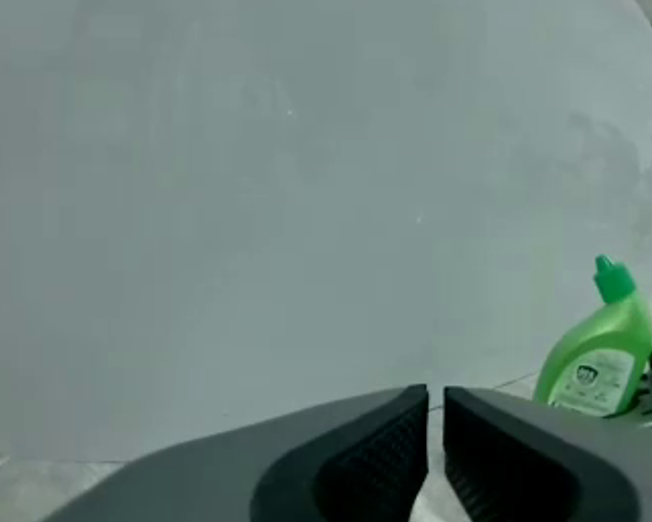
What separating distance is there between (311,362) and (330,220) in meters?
0.12

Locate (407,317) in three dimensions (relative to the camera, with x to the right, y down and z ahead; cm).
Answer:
(7.2, 5.3, 27.5)

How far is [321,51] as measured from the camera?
17.2 centimetres

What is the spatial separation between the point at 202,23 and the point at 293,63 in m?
0.06

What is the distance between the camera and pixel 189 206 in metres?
0.19

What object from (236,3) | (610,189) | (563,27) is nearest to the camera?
(236,3)

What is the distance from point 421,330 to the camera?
287 millimetres

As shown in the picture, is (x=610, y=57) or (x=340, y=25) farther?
(x=610, y=57)

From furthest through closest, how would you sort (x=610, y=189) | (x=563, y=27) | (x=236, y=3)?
(x=610, y=189) → (x=563, y=27) → (x=236, y=3)

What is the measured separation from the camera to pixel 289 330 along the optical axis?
247 millimetres

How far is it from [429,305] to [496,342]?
0.14 meters

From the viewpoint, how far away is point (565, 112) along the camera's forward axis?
228 mm

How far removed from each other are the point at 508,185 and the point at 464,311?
13.9cm

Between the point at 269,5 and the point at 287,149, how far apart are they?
89mm

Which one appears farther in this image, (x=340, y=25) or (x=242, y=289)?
(x=242, y=289)

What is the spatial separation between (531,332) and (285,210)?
1.187ft

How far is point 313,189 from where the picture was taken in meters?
0.21

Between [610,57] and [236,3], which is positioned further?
[610,57]

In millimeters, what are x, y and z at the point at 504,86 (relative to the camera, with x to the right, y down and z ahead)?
(143, -151, 204)

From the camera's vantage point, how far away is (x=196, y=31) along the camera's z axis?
153 millimetres

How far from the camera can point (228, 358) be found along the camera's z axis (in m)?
0.24

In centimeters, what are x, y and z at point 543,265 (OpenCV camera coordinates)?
(25.8, 0.9, 30.7)

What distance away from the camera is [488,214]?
254mm
